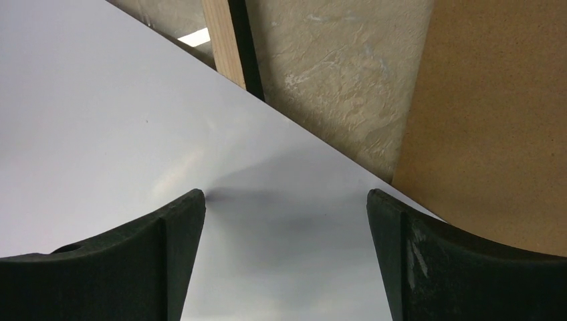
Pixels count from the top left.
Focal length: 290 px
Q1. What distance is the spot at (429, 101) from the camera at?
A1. About 13.9 centimeters from the camera.

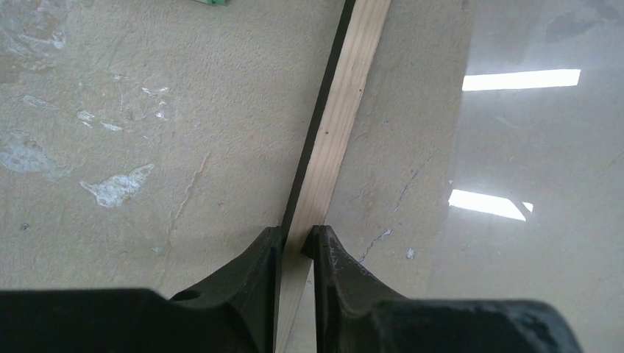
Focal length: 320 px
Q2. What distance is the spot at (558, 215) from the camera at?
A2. About 20.1 centimeters from the camera.

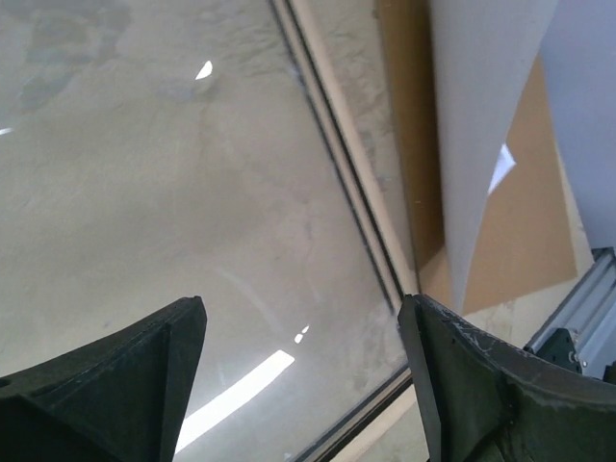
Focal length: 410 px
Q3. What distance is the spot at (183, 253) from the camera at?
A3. About 26.7 centimeters from the camera.

